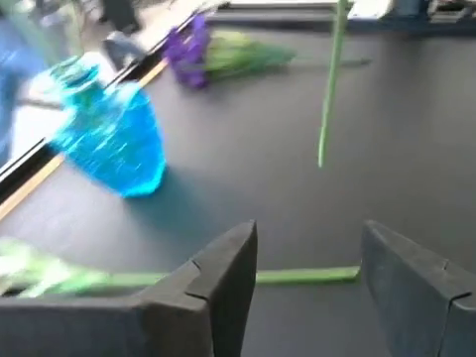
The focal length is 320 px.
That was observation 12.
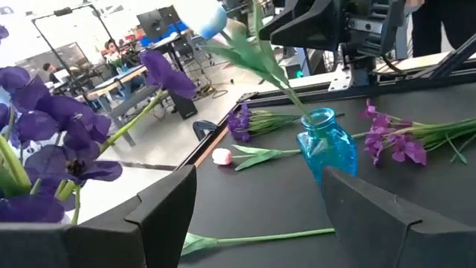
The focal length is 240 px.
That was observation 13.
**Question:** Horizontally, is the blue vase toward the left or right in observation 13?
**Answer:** right

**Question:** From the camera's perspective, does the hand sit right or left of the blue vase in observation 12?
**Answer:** right

